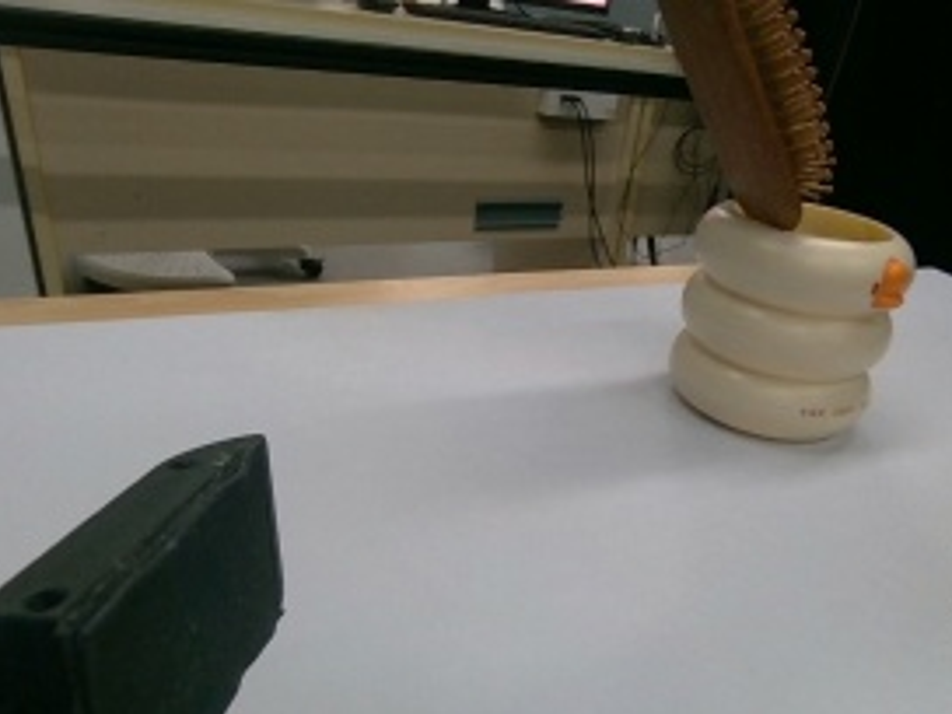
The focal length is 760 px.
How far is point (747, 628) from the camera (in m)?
0.251
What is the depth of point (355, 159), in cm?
144.7
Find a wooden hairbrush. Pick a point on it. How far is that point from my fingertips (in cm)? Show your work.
Where the fingertips would meet: at (605, 470), depth ≈ 11.4 cm
Wooden hairbrush: at (736, 40), depth ≈ 28.6 cm
Ahead = object depth - fingertip depth = 28.6 - 11.4 = 17.2 cm
Right of the fingertips ≈ 6.5 cm
Down from the fingertips ≈ -15.2 cm
Distance = √(ahead² + right² + down²) = √(17.2² + 6.5² + (-15.2)²) = 23.9 cm
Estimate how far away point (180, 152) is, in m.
1.300
